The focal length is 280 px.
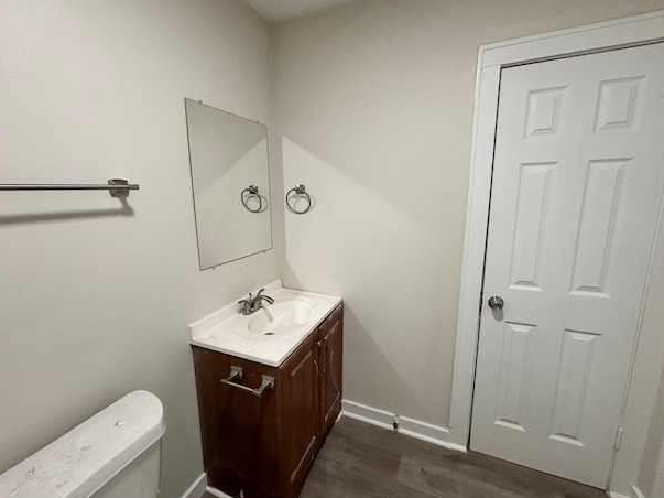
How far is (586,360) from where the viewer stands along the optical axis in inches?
56.1

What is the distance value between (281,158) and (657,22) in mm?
1789

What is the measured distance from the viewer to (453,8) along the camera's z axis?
1379 mm

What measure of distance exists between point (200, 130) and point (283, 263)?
3.30ft

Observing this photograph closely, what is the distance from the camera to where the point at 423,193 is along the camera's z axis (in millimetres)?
1576

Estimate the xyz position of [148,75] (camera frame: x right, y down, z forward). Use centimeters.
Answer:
(-72, -68, 109)

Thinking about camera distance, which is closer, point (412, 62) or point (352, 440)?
point (412, 62)

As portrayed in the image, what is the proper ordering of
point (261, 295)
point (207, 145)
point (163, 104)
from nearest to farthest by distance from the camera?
point (163, 104)
point (207, 145)
point (261, 295)

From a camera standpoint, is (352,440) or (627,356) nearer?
(627,356)

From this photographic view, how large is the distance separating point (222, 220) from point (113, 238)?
0.55m

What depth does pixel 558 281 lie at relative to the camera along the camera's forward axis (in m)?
1.41

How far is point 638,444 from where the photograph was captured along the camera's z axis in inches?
54.4

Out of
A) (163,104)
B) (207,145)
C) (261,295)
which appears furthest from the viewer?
(261,295)

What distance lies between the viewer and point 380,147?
1624mm

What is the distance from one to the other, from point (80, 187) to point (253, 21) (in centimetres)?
139

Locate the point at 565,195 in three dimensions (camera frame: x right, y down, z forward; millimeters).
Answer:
(1088, -250, 1341)

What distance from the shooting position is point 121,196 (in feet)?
3.39

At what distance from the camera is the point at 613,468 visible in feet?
4.73

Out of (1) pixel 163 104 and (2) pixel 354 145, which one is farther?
(2) pixel 354 145

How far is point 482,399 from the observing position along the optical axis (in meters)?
1.65

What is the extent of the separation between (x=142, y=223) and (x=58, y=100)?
443mm

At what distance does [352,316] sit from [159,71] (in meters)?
1.62

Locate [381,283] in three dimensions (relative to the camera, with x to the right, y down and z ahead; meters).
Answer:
(0.31, 0.21, 1.76)
